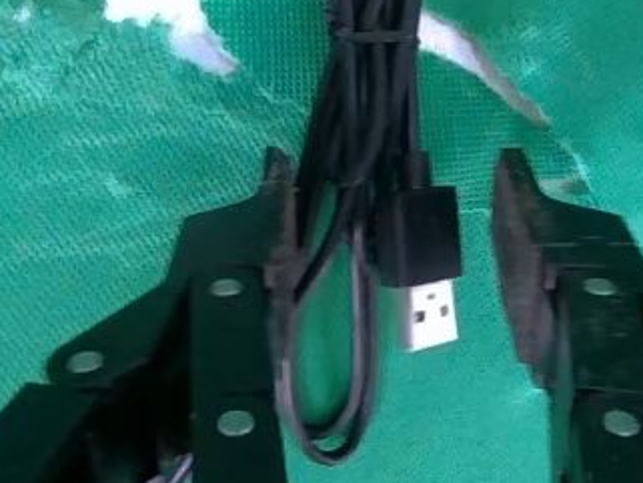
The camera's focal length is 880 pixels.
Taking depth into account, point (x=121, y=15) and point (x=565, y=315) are nine centimetres apart.
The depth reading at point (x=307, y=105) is sixteen centimetres.
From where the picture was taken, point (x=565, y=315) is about eleven centimetres away.
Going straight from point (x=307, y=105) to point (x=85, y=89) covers four centimetres.
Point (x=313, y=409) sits eighteen centimetres from the camera.
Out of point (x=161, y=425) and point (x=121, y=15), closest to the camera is point (x=161, y=425).
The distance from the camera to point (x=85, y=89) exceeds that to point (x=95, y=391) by five centimetres.
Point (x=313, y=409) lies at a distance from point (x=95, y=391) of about eight centimetres.
